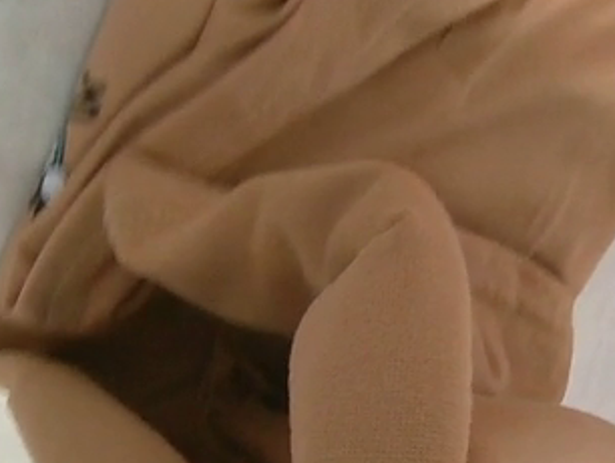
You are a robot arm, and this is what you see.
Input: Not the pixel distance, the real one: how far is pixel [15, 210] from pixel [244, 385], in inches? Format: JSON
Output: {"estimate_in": 3}
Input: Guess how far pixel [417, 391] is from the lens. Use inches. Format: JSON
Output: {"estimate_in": 3}
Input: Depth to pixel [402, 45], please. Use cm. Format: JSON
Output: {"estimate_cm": 20}
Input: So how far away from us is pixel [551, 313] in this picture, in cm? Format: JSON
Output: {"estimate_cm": 28}
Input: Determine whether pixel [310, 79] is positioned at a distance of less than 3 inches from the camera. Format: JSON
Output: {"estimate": false}
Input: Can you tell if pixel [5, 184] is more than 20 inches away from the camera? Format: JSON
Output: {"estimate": false}
